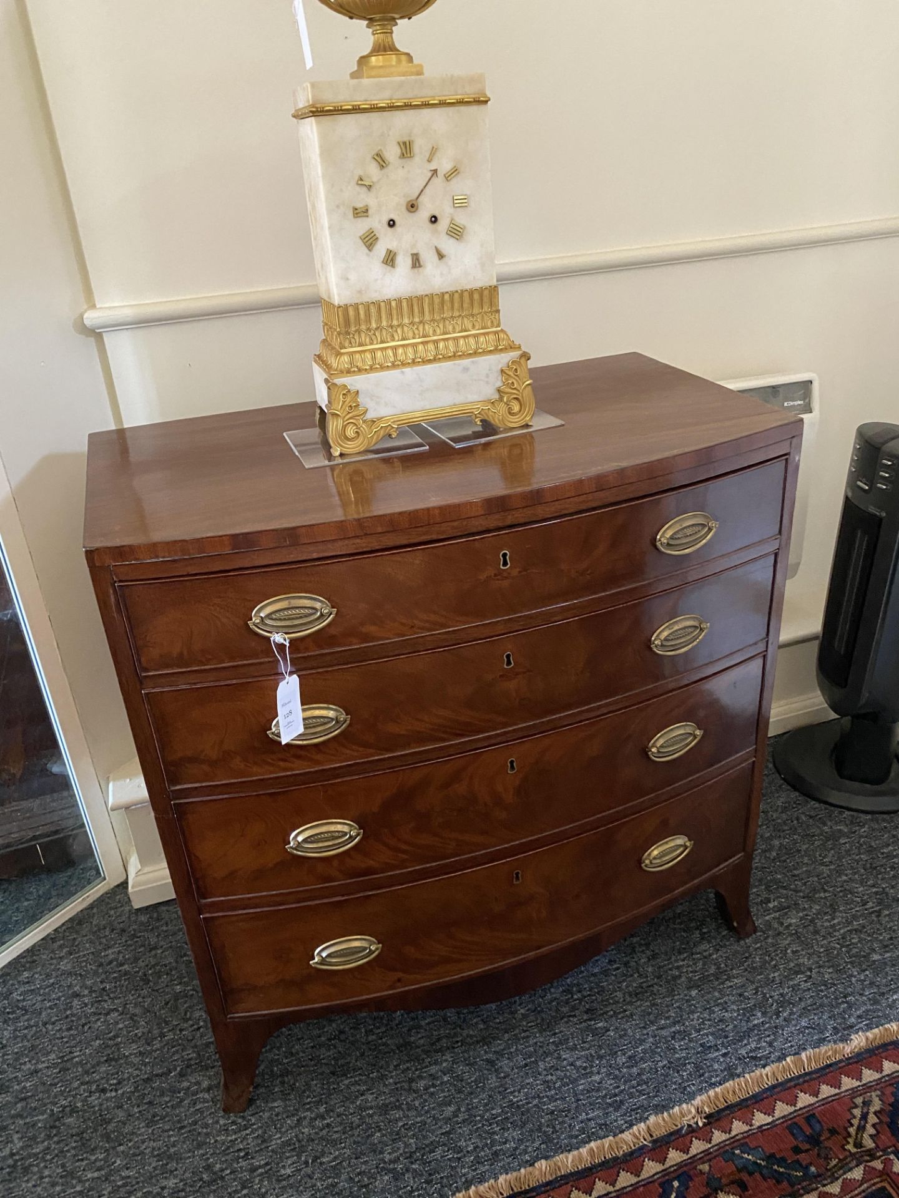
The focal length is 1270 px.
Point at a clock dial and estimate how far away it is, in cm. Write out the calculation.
Position in the image: (411, 205)
Edges: (406, 269), (414, 138)
Size in the image = sqrt((414 - 406)^2 + (269 - 138)^2) = 131 px
Physical size ≈ 16.6 cm
Distance from the camera = focal length * physical size / size in the image = 1270 * 16.6 / 131 = 160.9 cm
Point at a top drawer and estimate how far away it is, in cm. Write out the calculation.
Position in the image: (445, 579)
Edges: (133, 641), (780, 507)
Size in the image = sqrt((780 - 133)^2 + (641 - 507)^2) = 661 px
Physical size ≈ 78.7 cm
Distance from the camera = focal length * physical size / size in the image = 1270 * 78.7 / 661 = 151.2 cm
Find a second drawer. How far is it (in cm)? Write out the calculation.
Position in the image: (463, 687)
Edges: (161, 754), (765, 614)
Size in the image = sqrt((765 - 161)^2 + (754 - 614)^2) = 620 px
Physical size ≈ 77.2 cm
Distance from the camera = focal length * physical size / size in the image = 1270 * 77.2 / 620 = 158.1 cm
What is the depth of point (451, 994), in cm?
180.8
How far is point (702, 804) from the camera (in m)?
1.850
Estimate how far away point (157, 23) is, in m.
1.766
